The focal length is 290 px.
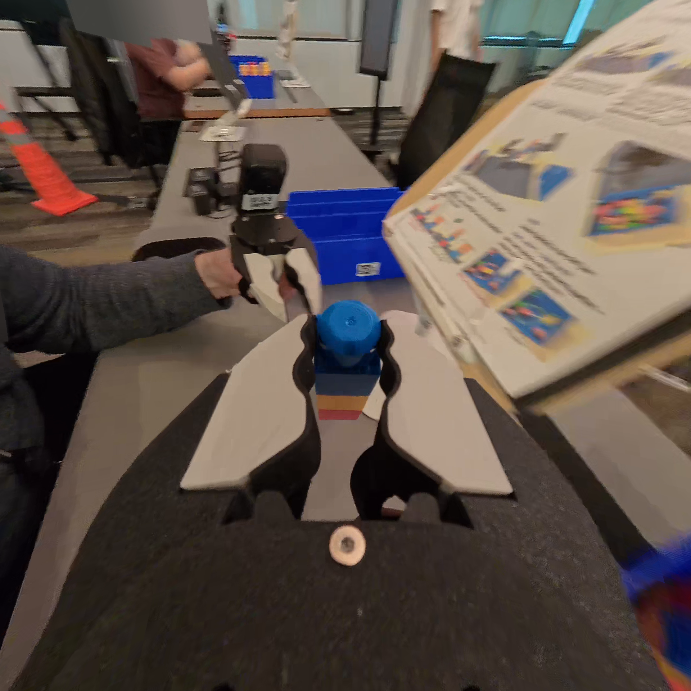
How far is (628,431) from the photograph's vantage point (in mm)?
399

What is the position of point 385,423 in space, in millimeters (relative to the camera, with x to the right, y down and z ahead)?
(11, 21, 76)

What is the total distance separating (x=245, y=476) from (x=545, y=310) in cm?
25.4

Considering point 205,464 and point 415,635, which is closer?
point 415,635

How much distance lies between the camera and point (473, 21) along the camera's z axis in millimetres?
1863

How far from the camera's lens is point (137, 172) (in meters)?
2.746

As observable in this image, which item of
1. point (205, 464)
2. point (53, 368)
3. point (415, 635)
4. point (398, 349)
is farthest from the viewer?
point (53, 368)

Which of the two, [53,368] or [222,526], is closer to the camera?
[222,526]

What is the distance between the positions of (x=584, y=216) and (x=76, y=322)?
24.21 inches

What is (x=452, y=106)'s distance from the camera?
1133 millimetres

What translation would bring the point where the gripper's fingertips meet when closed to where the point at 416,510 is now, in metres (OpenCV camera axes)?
(0.013, 0.043, -0.086)

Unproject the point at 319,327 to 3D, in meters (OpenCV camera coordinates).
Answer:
(-0.011, -0.008, 0.124)

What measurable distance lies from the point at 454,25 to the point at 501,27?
3.476 meters

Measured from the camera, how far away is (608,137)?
0.808 ft

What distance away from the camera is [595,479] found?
0.355 metres

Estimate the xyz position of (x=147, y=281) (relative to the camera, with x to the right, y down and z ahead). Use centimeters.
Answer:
(-28.9, -9.3, 42.2)

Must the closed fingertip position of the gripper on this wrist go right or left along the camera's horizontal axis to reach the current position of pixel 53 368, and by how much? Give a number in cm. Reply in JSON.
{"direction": "left", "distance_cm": 45.4}

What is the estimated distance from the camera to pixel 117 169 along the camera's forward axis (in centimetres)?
277.1

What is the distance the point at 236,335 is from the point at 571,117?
0.494 m

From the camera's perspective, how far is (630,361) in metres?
0.189

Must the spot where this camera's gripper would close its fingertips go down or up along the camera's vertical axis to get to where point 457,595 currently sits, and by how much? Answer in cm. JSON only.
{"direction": "down", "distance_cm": 4.8}

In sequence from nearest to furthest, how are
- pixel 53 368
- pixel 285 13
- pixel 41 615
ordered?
pixel 41 615, pixel 53 368, pixel 285 13

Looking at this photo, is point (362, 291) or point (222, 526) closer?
point (222, 526)

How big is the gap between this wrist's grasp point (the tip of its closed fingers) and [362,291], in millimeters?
444

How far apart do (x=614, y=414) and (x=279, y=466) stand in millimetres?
536

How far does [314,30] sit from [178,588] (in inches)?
219.29

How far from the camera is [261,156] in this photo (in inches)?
10.72
